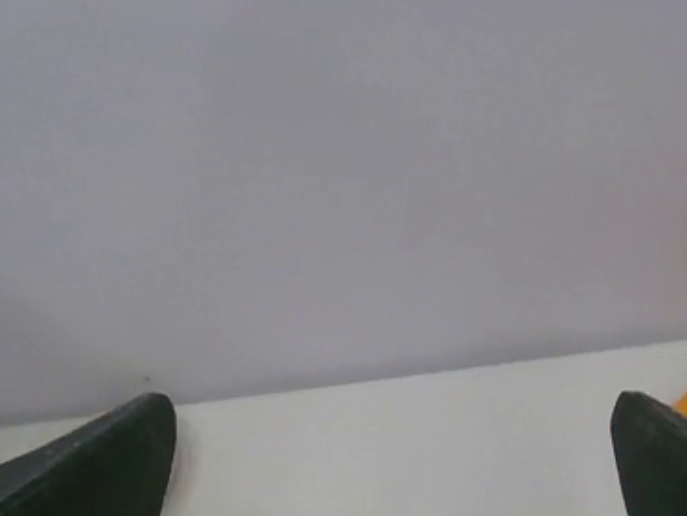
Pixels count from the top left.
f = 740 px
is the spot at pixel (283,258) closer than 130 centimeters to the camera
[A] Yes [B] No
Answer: A
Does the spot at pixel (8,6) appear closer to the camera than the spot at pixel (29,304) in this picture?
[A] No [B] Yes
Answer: B
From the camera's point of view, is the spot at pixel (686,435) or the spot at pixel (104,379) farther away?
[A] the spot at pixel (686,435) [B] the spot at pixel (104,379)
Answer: B
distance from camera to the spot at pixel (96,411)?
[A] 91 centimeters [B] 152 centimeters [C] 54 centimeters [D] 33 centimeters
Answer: A
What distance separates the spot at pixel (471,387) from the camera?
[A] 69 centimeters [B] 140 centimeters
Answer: A
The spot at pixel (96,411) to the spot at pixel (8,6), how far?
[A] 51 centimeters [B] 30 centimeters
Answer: A
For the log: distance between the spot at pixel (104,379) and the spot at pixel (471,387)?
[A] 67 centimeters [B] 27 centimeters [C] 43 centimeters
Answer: C
